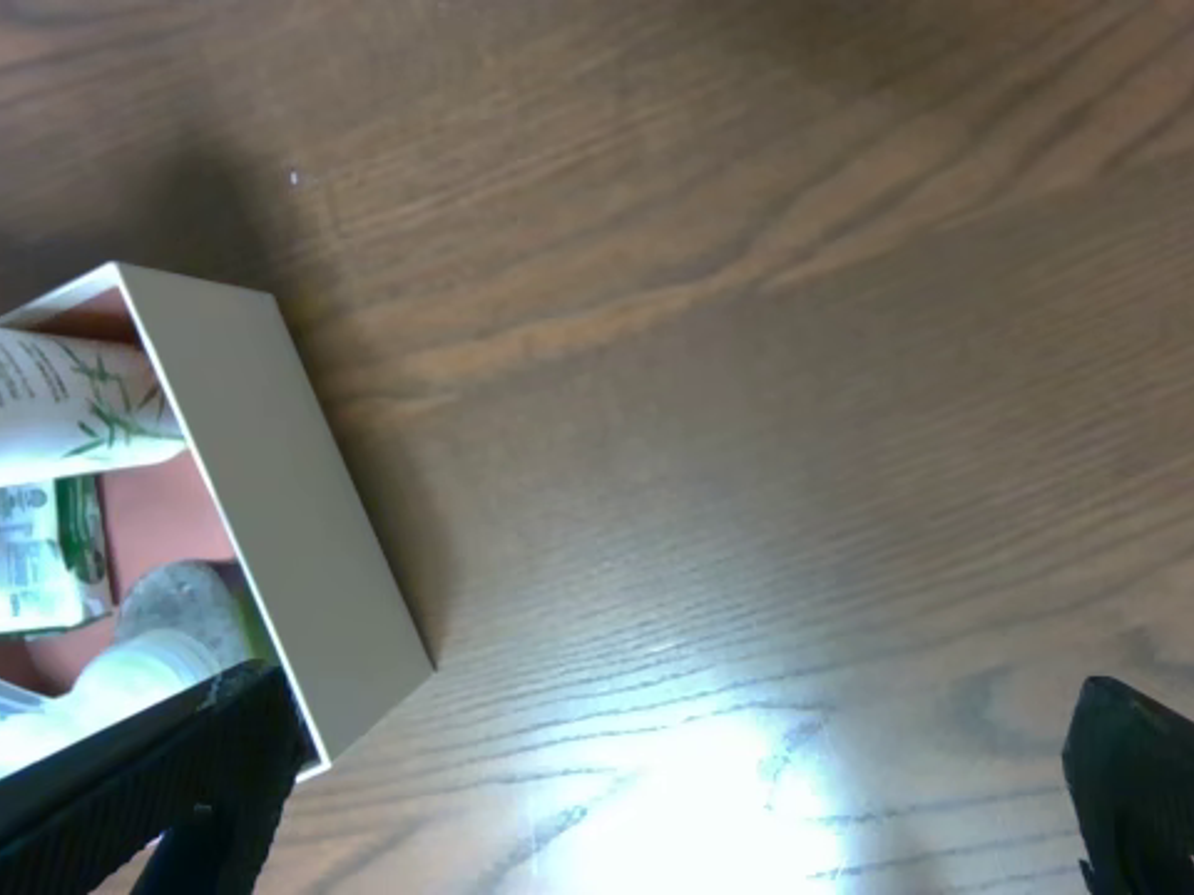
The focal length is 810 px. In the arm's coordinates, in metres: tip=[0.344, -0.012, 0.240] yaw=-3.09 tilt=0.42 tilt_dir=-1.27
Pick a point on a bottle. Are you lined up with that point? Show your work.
Bottle: at (16, 408)
Going straight down, the gripper lands at: (734, 513)
Gap right in the image ≈ -0.226 m
Gap up in the image ≈ 0.041 m
Image right, in the arm's axes = (cos(yaw), sin(yaw)) = (cos(-3.09), sin(-3.09)) = (-0.999, -0.052)
Image up, in the arm's axes = (-sin(yaw), cos(yaw)) = (0.052, -0.999)
Move = gap right * image right + gap up * image up = -0.226 * (-0.999, -0.052) + 0.041 * (0.052, -0.999) = (0.228, -0.029) m
New position = tip + move = (0.344, -0.012) + (0.228, -0.029) = (0.572, -0.041) m
Distance to move = sqrt(0.228^2 + (-0.029)^2) = 0.230 m
Lined up (within 0.02 m)? 0.230 >= 0.02, so no
